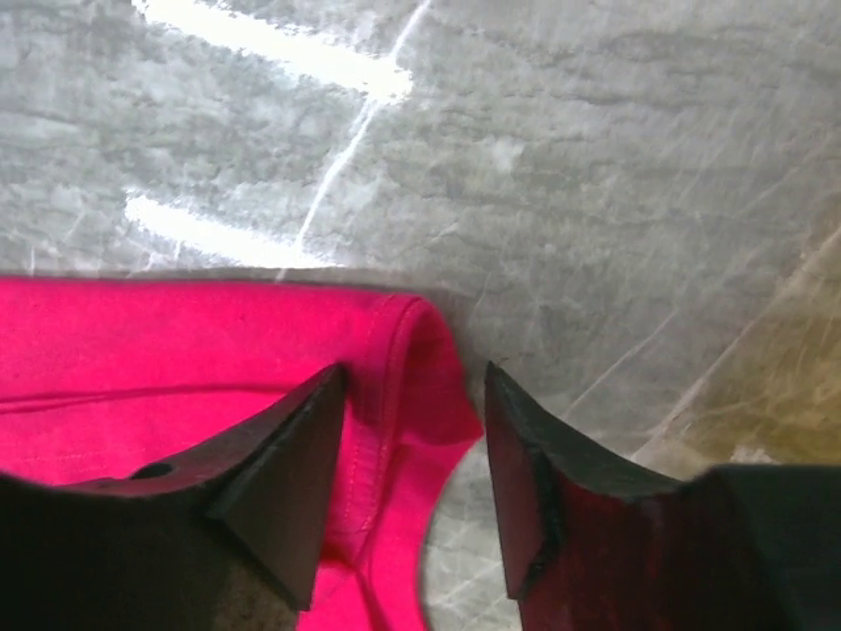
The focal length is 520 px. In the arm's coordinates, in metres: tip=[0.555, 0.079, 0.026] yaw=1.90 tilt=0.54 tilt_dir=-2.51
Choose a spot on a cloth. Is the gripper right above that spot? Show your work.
Cloth: pixel (124, 373)
Spot straight below the gripper: (412, 376)
Error right in the picture ≈ -0.097 m
Error up in the picture ≈ -0.007 m
Picture right, in the arm's axes = (cos(yaw), sin(yaw)) = (cos(1.90), sin(1.90)) = (-0.323, 0.946)
Picture up, in the arm's axes = (-sin(yaw), cos(yaw)) = (-0.946, -0.323)
Move = error right × picture right + error up × picture up = -0.097 × (-0.323, 0.946) + (-0.007) × (-0.946, -0.323) = (0.038, -0.090) m
Target = tip + move = (0.555, 0.079) + (0.038, -0.090) = (0.593, -0.011) m
Distance to move = √(0.038² + (-0.090)²) = 0.098 m
Lined up (within 0.02 m)? 0.098 ≥ 0.02, so no
